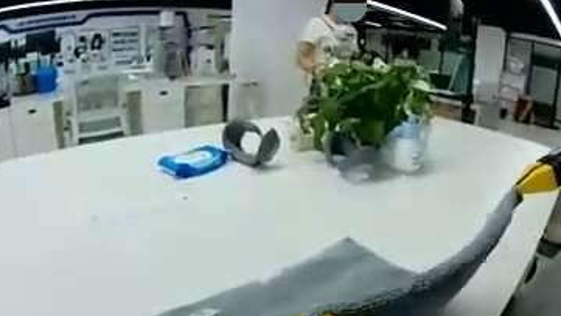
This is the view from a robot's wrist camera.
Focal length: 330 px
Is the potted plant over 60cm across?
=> No
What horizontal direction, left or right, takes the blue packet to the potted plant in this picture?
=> Right
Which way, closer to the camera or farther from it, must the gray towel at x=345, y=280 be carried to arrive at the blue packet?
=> Farther
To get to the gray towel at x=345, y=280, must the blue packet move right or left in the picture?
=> Right
